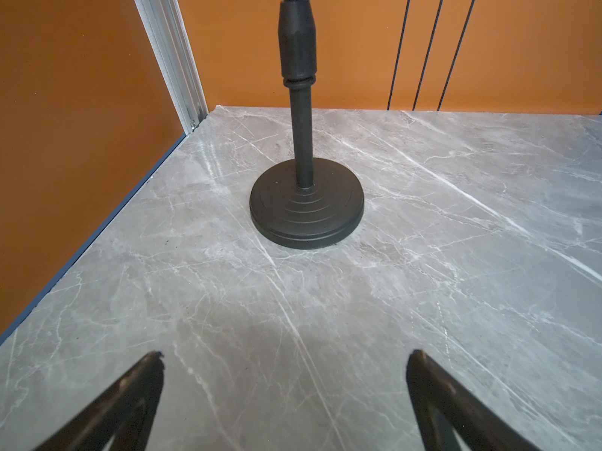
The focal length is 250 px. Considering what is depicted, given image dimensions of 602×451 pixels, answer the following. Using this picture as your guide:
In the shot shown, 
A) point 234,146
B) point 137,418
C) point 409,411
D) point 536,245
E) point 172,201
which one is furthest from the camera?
point 234,146

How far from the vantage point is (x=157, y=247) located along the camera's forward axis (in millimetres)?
229

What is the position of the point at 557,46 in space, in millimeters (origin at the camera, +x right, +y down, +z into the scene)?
(316, -208, 330)

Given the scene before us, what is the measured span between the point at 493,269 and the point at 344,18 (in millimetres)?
332

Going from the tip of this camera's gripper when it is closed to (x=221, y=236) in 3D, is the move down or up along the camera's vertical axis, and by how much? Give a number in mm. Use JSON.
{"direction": "up", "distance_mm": 39}

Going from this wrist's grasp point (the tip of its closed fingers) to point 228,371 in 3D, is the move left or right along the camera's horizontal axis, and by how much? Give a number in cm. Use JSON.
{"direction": "left", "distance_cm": 4.1}

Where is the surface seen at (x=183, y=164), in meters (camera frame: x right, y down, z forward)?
(-0.151, -0.074, 0.315)

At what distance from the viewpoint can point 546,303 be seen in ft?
0.60

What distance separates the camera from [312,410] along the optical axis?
147 millimetres

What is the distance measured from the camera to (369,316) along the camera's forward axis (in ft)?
0.59

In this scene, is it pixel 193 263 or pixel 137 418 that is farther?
pixel 193 263

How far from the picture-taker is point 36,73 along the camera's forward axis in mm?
225

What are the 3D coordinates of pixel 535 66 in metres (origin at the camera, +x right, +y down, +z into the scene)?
(0.304, -0.195, 0.346)

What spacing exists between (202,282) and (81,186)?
0.20m

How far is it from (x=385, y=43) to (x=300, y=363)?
1.266ft

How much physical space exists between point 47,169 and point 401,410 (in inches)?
14.15

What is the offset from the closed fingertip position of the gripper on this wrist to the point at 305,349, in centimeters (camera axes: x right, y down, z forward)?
(0.8, 2.7, 7.2)

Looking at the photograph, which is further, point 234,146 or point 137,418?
point 234,146

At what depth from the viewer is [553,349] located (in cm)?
16.5

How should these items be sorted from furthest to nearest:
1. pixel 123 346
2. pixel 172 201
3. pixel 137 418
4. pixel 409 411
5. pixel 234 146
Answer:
pixel 234 146, pixel 172 201, pixel 123 346, pixel 409 411, pixel 137 418

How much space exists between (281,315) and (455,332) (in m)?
0.12

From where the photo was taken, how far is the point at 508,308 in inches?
7.18

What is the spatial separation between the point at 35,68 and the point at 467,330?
0.42 metres

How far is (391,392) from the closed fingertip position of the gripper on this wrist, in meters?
0.09

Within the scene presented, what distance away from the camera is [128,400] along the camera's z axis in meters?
0.07

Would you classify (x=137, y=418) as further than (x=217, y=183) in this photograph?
No

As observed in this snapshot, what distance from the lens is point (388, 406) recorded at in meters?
0.15
